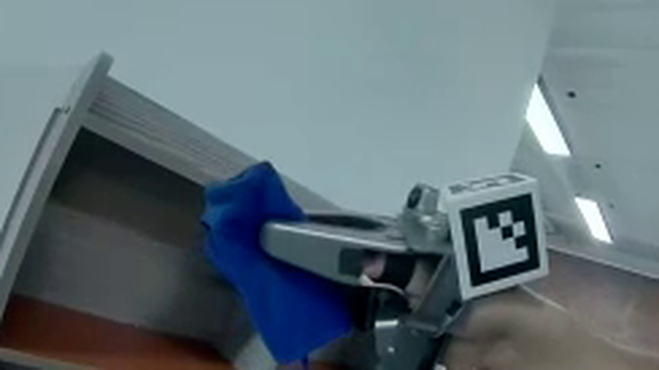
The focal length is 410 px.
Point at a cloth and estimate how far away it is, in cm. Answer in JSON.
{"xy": [260, 263], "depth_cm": 28.7}
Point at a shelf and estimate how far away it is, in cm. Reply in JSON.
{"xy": [93, 301], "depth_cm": 45.2}
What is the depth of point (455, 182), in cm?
88.1
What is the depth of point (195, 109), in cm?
48.8
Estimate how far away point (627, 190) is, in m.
3.327
